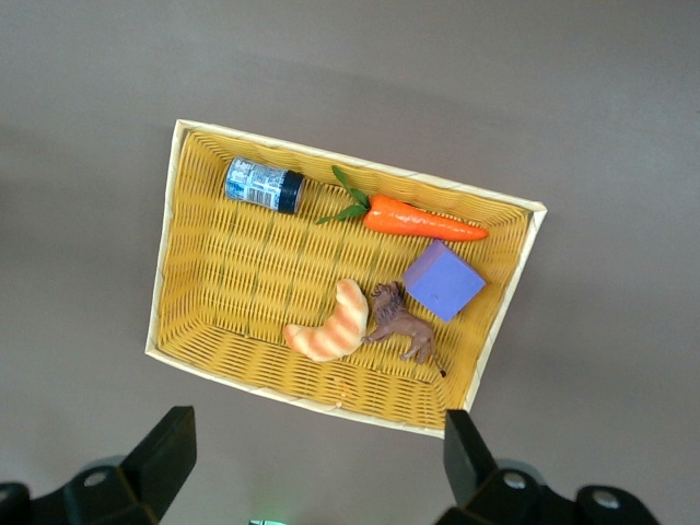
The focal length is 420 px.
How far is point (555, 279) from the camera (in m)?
0.511
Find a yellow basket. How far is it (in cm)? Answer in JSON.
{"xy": [246, 270], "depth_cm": 53.3}
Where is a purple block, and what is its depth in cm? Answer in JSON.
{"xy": [441, 281], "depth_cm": 45.2}
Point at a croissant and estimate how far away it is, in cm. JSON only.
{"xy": [329, 341], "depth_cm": 50.9}
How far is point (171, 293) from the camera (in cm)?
50.0
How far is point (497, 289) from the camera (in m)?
0.464
